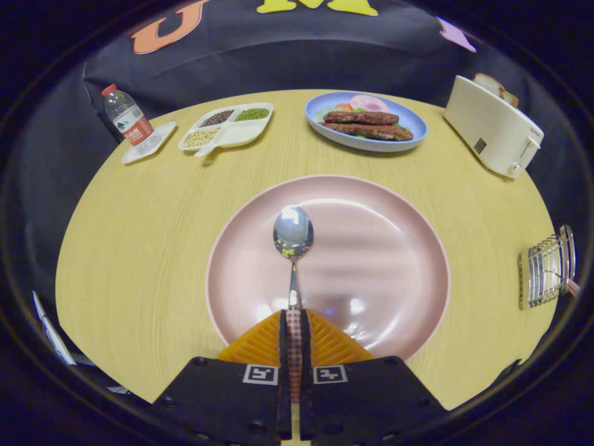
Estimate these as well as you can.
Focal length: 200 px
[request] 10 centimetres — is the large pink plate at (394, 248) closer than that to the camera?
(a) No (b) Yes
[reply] (a)
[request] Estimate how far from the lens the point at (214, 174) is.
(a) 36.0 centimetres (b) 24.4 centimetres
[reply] (b)
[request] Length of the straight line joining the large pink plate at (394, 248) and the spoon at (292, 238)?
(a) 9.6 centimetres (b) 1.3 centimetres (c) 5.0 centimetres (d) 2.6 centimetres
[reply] (a)
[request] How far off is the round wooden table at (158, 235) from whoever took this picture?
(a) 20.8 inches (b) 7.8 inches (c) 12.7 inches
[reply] (b)
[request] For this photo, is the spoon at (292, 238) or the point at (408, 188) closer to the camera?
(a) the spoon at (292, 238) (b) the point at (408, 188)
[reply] (a)
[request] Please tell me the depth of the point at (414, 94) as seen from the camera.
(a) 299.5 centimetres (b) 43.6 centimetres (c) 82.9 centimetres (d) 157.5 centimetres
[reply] (b)
